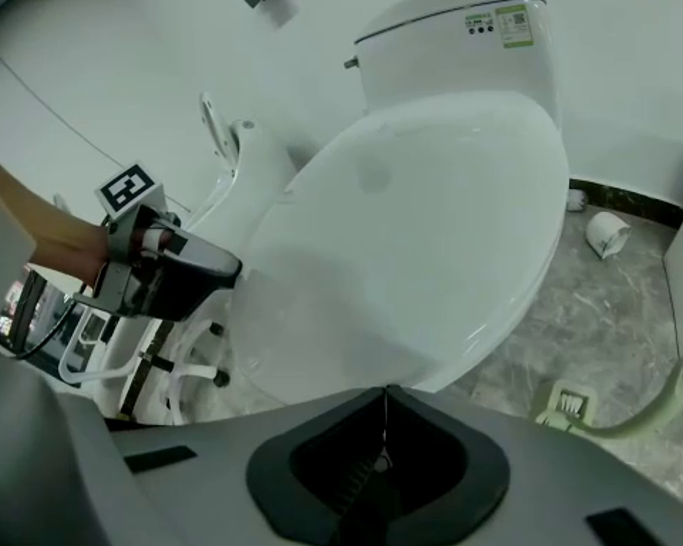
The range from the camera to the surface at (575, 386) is 0.216 meters.
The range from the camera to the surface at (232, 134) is 0.833 meters.
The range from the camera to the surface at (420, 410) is 0.073 meters.
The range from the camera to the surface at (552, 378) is 0.295 meters.
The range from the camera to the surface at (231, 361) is 0.848 meters.
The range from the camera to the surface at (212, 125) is 0.892 meters.
